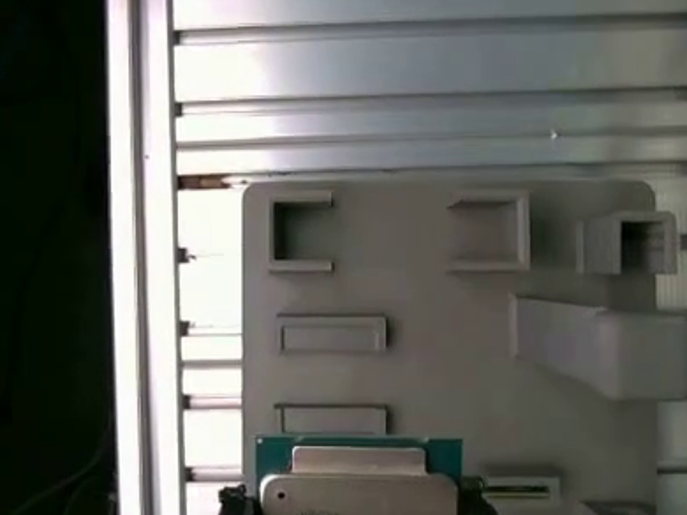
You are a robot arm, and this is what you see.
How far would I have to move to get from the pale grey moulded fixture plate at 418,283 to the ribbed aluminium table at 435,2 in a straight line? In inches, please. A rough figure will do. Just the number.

6

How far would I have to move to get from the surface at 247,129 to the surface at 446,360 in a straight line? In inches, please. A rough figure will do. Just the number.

6

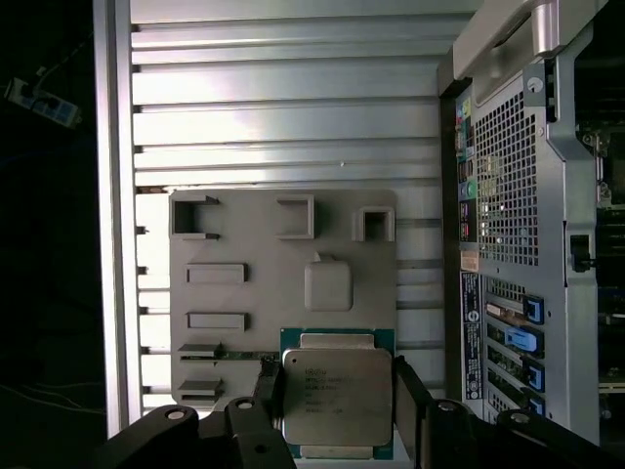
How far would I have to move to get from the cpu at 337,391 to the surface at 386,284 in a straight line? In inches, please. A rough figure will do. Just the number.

9

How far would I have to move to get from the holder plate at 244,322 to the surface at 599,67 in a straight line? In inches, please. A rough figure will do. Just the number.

16

